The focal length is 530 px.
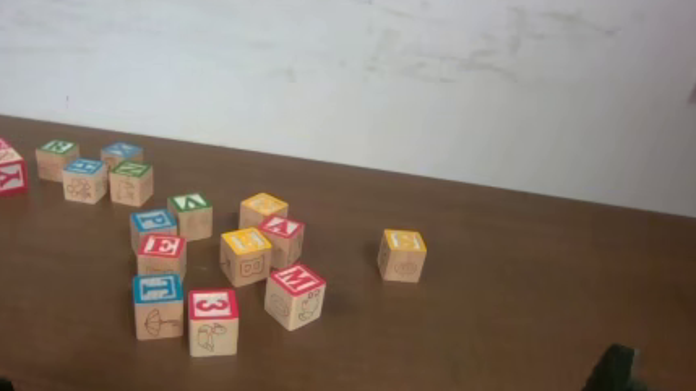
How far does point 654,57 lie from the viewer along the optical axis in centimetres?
56.9

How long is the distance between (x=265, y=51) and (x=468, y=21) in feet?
0.690

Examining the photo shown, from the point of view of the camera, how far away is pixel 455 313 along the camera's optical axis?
41.2 centimetres

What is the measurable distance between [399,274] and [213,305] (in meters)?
0.168

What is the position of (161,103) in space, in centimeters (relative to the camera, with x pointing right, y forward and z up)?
(-22.0, 60.1, 10.9)

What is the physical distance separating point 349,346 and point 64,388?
0.596 ft

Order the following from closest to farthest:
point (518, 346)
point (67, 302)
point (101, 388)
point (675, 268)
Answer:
point (101, 388), point (67, 302), point (518, 346), point (675, 268)

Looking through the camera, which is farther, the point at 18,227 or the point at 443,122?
the point at 443,122

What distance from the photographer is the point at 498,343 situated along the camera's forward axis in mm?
390

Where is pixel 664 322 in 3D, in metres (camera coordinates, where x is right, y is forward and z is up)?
(0.251, 0.452, -0.102)

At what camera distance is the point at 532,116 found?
1.966ft

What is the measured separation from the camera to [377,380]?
1.101ft

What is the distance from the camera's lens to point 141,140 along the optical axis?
0.607m

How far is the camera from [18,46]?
572mm

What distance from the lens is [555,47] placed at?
56.6 centimetres

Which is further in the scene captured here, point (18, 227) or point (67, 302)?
point (18, 227)

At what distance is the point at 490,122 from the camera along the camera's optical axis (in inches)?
23.74

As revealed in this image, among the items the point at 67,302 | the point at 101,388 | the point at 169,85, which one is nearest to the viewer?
the point at 101,388

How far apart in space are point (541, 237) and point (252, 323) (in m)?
0.323

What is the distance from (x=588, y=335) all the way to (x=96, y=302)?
36.4 cm

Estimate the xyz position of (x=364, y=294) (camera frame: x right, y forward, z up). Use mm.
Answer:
(11, 413, -77)

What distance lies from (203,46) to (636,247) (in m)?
0.495

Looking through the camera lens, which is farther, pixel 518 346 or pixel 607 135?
pixel 607 135
